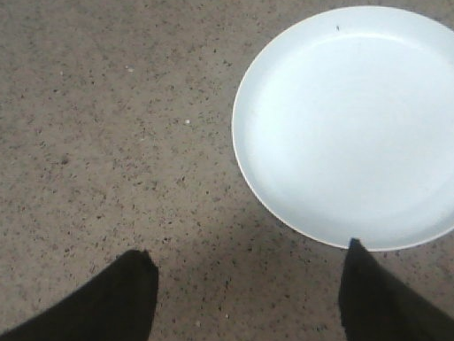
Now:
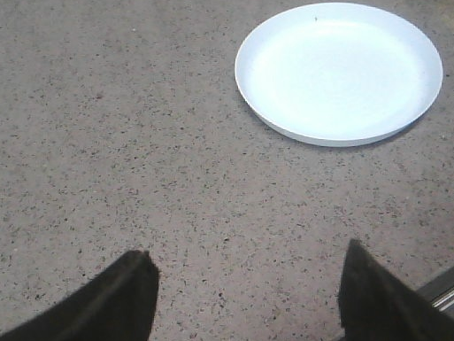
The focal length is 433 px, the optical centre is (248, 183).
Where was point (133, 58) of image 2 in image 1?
[103, 91]
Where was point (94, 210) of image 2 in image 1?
hidden
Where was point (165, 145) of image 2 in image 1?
[152, 233]
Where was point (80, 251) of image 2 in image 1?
out of view
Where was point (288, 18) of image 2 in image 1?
[301, 29]
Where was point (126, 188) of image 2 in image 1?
hidden
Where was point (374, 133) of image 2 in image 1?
[413, 222]
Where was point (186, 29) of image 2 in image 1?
[167, 40]
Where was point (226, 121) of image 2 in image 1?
[225, 196]
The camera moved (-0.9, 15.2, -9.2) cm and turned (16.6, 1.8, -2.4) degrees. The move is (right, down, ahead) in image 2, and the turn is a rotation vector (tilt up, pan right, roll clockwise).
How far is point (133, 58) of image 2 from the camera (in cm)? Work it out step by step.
In image 1: (103, 91)
Lens distortion: small
With the camera's turn undone = (103, 91) rotated by (-16.6, -1.8, 2.4) degrees = (92, 211)
Disparity in y = 211 − 58 = 153 px
Pixels from centre = 211 − 183 = 28 px
Depth = (focal length × move down − pixels from centre × move ahead) / disparity = (433 × 15.2 − 28 × (-9.2)) / 153 = (6581.6 − (-257.6)) / 153 = 6839.2 / 153 = 44.7 cm
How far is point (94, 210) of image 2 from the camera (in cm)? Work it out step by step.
In image 1: hidden, so can't triangulate
Depth ≈ 34.3 cm
